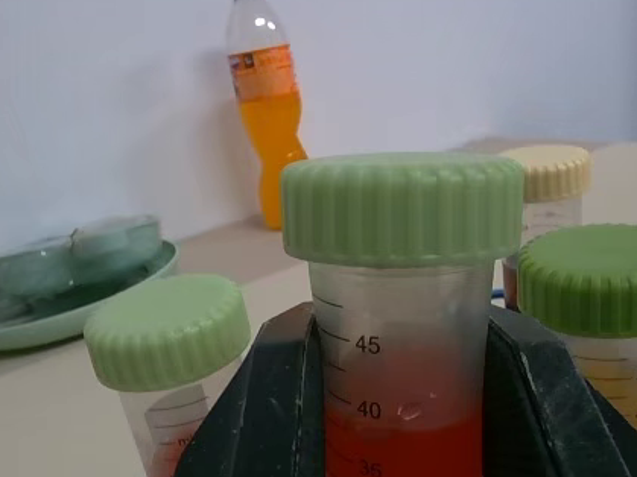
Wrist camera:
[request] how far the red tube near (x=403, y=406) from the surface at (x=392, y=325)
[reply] 12 millimeters.
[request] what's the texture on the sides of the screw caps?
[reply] vertical ridges
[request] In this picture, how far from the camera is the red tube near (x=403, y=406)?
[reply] 80 millimeters.
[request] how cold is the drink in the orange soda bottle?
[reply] can't tell from a photo
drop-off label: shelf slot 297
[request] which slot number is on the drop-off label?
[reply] The label says slot 297.
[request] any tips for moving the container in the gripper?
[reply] keep it upright, grip gently
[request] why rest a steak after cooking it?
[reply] so it keeps its juices
